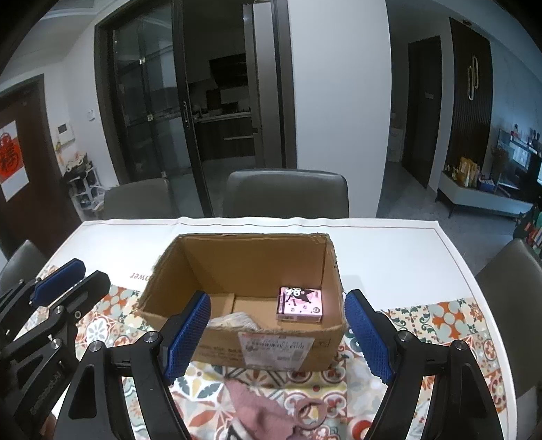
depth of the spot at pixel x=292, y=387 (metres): 0.235
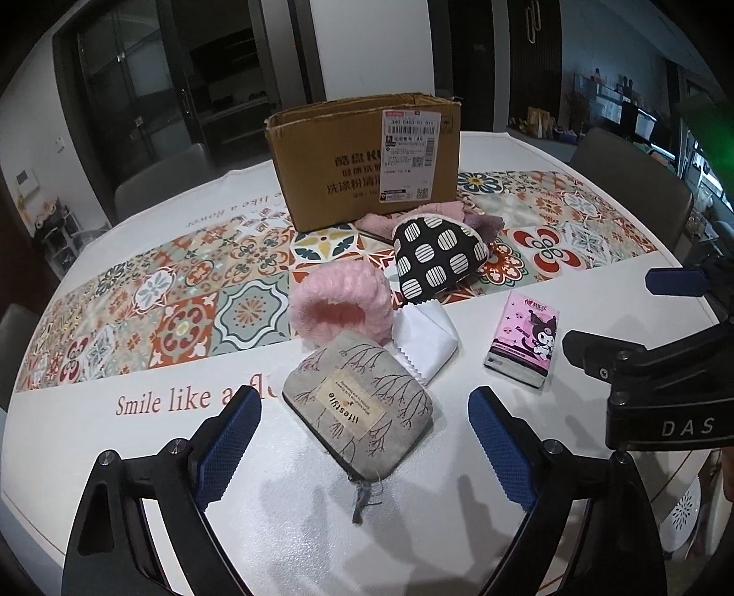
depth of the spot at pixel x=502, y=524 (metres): 0.131
